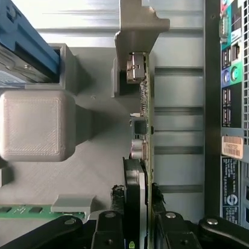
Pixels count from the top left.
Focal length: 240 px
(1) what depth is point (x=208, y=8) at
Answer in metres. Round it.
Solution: 0.22 metres.
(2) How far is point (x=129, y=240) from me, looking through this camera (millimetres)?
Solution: 132 millimetres.
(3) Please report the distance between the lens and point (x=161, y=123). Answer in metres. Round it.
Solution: 0.24 metres.
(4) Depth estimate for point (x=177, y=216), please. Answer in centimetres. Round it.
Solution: 11 centimetres.
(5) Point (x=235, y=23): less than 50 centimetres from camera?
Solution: Yes.
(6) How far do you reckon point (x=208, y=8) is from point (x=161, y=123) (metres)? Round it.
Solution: 0.12 metres.
